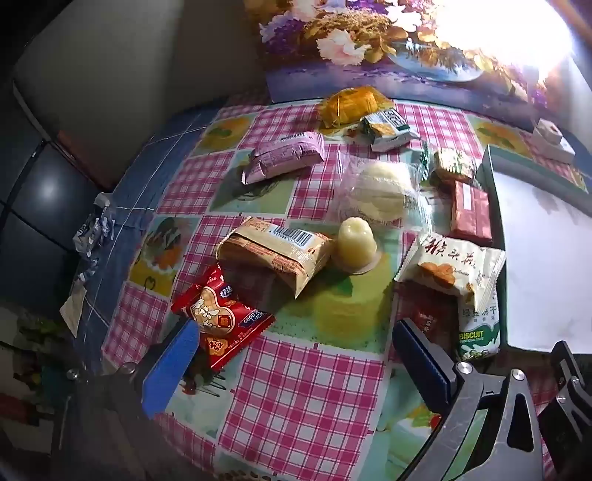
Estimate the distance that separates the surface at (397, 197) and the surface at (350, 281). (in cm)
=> 8.7
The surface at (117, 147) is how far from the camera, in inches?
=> 28.7
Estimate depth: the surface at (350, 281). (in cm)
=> 19.8
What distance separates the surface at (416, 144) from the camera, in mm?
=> 242
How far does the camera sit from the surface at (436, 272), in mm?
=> 146
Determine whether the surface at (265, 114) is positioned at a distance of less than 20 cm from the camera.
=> No.
